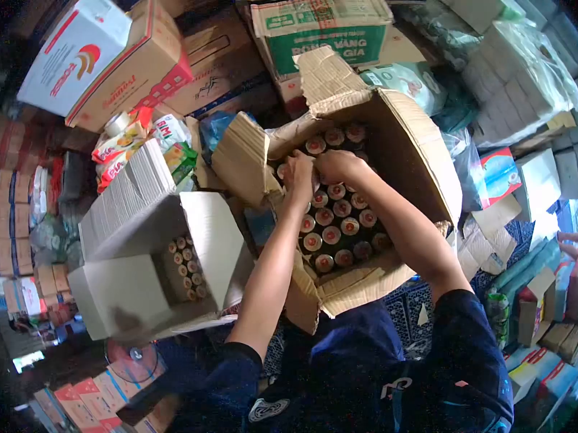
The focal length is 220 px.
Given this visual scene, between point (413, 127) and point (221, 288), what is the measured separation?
486 mm

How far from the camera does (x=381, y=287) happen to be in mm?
396

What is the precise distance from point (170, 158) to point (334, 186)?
0.551 meters

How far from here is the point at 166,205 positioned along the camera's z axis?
78.9cm

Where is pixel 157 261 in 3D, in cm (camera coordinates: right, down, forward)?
(-53.6, 18.1, 77.5)

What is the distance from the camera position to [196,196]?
1.400 feet

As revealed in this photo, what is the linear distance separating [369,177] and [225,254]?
30.9cm

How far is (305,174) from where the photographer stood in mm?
411

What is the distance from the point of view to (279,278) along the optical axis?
35.1 centimetres

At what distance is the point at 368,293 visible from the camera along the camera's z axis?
396 mm

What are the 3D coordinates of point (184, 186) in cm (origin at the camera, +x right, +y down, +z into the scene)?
(-38.0, -10.9, 73.6)

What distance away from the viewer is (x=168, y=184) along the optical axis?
41.4 cm

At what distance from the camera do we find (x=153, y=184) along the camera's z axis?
0.413 m

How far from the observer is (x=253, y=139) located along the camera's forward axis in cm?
39.1

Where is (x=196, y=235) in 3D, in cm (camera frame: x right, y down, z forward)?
(-17.9, 3.6, 40.3)

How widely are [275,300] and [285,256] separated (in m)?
0.075
